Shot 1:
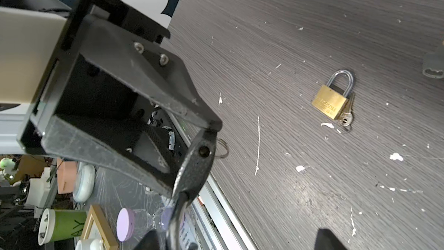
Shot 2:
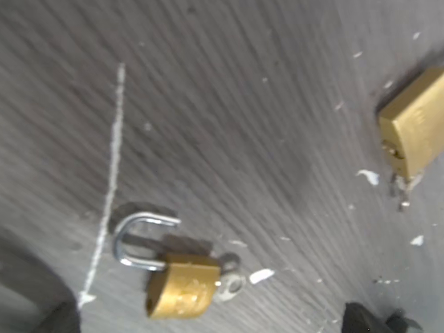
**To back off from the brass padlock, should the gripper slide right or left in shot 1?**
Left

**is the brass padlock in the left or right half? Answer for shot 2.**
Right

